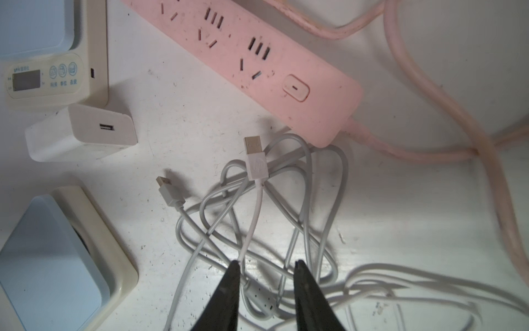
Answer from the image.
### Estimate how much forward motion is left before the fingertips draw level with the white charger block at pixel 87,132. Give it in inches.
3.3 inches

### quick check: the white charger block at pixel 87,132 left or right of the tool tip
left

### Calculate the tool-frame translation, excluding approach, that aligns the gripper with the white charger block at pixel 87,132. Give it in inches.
left by 5.8 inches / up by 1.6 inches

